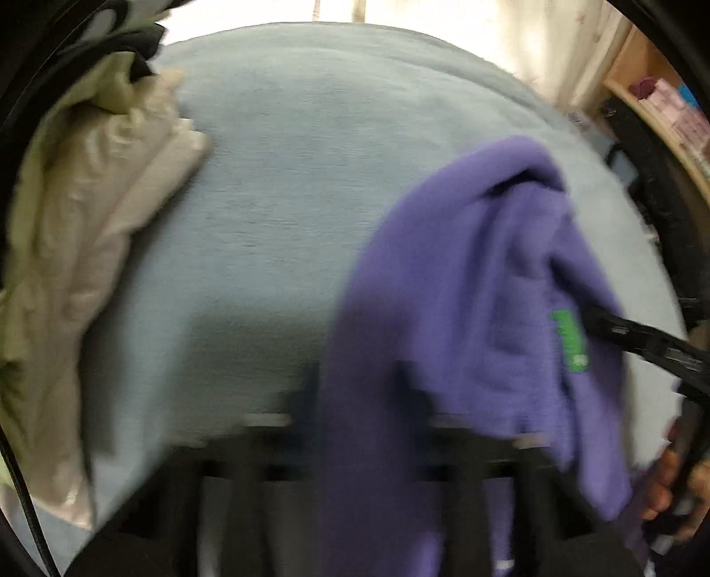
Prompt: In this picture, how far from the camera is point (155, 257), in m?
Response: 0.125 meters

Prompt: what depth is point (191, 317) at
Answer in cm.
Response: 11.8 centimeters

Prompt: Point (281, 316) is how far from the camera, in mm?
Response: 127 millimeters

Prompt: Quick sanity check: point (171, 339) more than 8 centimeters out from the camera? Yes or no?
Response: yes

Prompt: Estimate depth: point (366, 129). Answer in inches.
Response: 7.8 inches

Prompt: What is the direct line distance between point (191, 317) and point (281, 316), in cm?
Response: 4.7 centimeters

